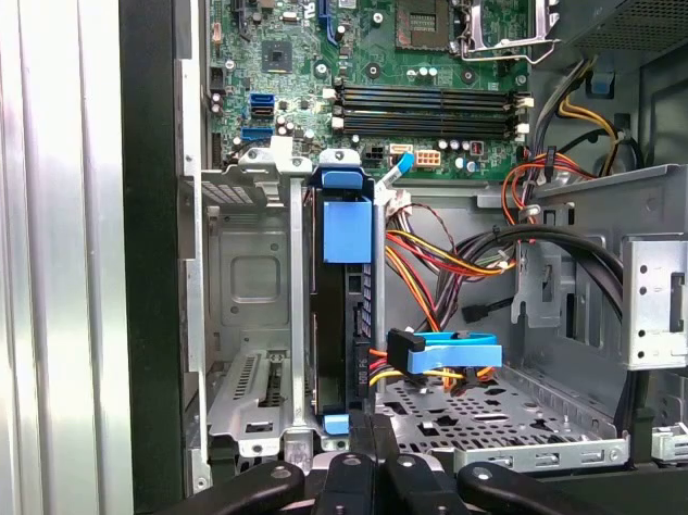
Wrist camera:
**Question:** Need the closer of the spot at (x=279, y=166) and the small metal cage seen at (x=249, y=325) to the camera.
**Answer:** I'd say the spot at (x=279, y=166).

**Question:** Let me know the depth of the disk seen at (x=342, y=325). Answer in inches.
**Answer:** Its depth is about 7.4in.

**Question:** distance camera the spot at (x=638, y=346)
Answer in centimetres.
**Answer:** Estimated at 19.7cm.

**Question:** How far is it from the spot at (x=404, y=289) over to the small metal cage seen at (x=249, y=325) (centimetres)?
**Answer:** It's about 12.4cm.

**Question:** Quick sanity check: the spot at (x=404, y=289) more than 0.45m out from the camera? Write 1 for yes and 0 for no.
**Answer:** 0

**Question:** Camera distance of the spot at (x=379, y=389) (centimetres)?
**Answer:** That's 19.5cm.

